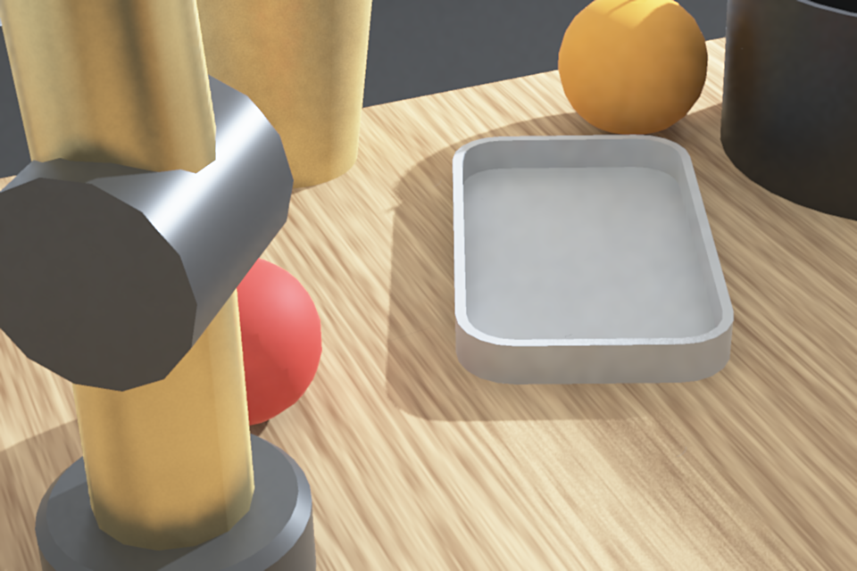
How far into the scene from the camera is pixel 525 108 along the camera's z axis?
2.740ft

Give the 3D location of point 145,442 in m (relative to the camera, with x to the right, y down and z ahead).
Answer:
(-0.081, 0.045, 0.478)

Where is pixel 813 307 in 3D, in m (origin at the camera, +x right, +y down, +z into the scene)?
(0.156, 0.009, 0.673)

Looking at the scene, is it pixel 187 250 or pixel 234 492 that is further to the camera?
pixel 234 492

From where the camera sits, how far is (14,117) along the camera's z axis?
114.81 inches

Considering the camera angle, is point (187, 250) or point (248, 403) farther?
point (248, 403)

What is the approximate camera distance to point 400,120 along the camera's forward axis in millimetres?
825

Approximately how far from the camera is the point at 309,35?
0.72 metres

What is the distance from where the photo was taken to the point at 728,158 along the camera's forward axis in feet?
2.58

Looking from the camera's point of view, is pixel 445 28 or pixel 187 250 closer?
pixel 187 250

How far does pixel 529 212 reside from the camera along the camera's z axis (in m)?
0.74

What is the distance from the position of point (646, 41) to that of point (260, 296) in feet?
0.88

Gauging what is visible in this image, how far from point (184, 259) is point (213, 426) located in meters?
0.07

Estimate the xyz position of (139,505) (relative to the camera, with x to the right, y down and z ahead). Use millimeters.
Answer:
(-85, 65, 491)

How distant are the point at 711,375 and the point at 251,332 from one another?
0.587ft

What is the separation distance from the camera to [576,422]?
23.98 inches

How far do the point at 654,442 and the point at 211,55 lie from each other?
0.28m

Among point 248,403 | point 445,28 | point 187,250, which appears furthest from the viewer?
point 445,28

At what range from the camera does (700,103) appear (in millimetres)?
837

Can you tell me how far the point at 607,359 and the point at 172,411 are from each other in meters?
0.20

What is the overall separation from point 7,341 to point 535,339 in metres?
0.21

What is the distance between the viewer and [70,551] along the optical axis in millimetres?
499

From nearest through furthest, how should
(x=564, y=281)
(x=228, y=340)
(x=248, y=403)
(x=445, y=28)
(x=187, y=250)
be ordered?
(x=187, y=250)
(x=228, y=340)
(x=248, y=403)
(x=564, y=281)
(x=445, y=28)
